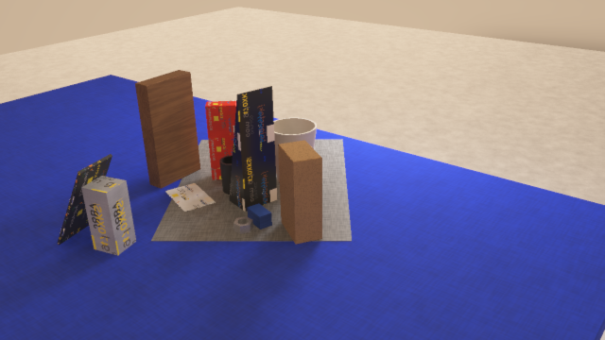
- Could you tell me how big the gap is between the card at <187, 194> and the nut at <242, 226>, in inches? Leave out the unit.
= 3
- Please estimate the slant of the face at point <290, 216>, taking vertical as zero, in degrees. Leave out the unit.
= 0
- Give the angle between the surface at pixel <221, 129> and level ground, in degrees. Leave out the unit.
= 90
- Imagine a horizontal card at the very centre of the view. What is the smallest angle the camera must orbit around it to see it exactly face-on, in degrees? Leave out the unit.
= 65
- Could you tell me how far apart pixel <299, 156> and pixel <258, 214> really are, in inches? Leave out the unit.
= 5
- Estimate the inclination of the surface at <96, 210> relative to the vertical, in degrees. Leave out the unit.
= 0
